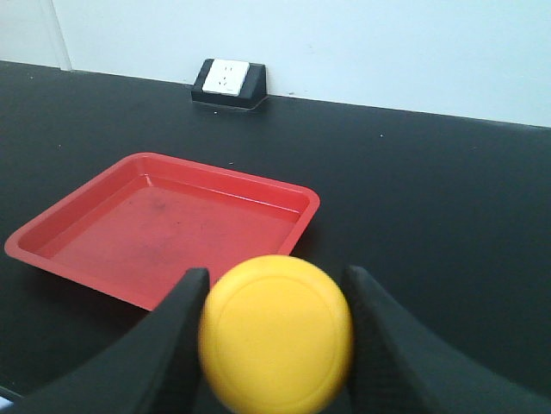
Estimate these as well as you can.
* **distance from camera to point (538, 295) (cm):** 47
* **depth reading for point (267, 250) (cm):** 53
* **dist point (96, 149) to point (267, 250) (cm):** 43
* **point (414, 374) to point (538, 295) dist (cm):** 49
* **point (169, 96) depth estimate (cm):** 98
* **distant one of point (69, 166), point (414, 374):** point (69, 166)
* **point (511, 148) z distance from camera (cm):** 74
* **range to point (96, 149) (cm):** 78
